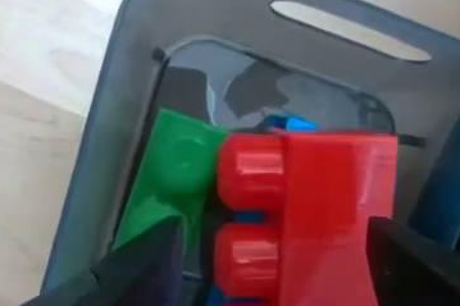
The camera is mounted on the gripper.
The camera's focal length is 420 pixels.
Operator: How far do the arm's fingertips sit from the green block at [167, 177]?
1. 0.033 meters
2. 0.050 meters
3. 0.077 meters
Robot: 2. 0.050 meters
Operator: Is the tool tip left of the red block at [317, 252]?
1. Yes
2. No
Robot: 1. Yes
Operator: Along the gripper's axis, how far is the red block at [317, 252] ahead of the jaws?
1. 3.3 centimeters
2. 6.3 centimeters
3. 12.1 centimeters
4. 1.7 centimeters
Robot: 1. 3.3 centimeters
